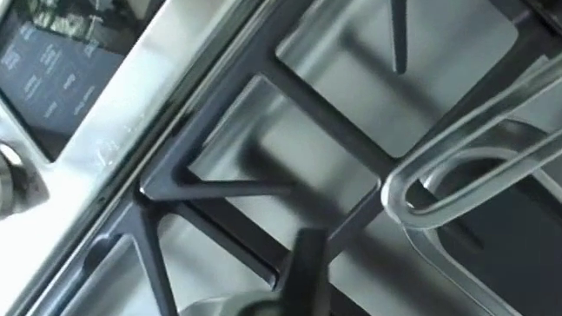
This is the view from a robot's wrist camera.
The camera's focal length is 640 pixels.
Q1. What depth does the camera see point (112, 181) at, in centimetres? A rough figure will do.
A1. Looks like 39 cm.

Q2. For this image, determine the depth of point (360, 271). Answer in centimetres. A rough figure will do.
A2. 43 cm from the camera.

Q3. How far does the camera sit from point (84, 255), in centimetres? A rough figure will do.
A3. It's 40 cm away.

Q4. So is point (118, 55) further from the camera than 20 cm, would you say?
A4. yes

